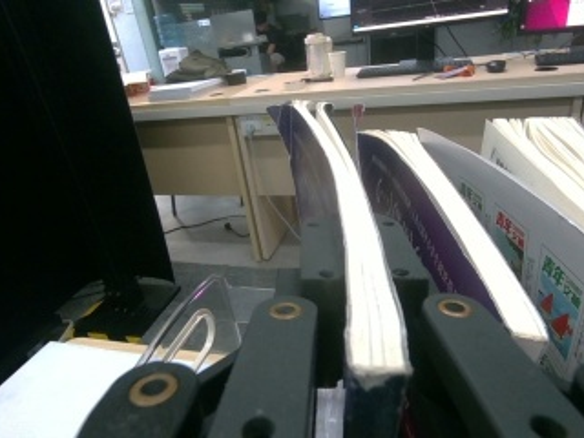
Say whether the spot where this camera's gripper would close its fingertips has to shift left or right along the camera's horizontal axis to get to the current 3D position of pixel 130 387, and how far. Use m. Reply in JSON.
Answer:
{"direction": "left", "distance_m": 0.037}

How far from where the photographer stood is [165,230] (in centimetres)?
227.3

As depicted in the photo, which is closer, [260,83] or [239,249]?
[260,83]

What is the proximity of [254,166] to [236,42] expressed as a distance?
2.887 meters

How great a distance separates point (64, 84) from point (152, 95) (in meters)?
0.485

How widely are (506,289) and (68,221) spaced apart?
1640mm

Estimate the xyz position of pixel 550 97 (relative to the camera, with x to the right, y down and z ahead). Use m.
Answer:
(0.797, -0.374, 1.177)

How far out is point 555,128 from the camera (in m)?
0.188

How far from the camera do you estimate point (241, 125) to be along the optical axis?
1.534 meters

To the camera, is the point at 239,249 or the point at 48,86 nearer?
the point at 48,86

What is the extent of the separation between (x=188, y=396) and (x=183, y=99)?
1.703 metres

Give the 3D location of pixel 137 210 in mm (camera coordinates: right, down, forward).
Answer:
(-529, -28, 1395)

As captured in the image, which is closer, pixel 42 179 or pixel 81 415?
pixel 81 415

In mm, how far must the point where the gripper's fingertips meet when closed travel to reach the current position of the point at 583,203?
79

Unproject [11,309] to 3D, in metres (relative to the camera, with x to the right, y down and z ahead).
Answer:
(-0.903, 0.293, 1.320)

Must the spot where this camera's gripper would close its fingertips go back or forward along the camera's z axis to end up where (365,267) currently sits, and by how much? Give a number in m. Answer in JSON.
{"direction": "back", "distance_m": 0.033}

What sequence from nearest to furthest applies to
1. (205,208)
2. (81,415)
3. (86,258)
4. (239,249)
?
(81,415)
(86,258)
(239,249)
(205,208)

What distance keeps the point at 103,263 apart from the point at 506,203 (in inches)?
61.46

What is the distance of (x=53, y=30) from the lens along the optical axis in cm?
114.4

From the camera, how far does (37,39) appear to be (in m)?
1.167

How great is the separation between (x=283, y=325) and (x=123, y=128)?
4.358ft

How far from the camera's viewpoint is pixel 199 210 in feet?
7.974

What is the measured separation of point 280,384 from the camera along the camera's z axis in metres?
0.053

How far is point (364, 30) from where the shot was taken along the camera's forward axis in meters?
1.625

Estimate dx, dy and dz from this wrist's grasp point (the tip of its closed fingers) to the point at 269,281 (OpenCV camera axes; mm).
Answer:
(-109, 263, 1593)

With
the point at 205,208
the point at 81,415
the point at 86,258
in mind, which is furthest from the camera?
the point at 205,208

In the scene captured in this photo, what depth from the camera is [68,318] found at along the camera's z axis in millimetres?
1520
